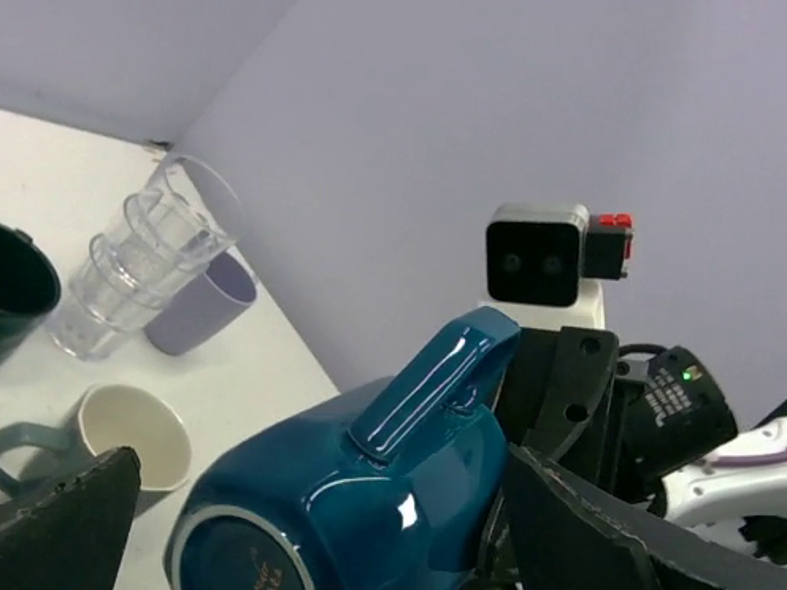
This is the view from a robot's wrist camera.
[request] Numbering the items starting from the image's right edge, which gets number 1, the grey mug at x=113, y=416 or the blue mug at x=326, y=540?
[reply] The blue mug.
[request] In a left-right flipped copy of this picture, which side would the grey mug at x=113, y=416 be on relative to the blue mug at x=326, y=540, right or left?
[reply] Right.
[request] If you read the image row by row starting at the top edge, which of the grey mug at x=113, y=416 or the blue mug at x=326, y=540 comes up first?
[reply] The grey mug.
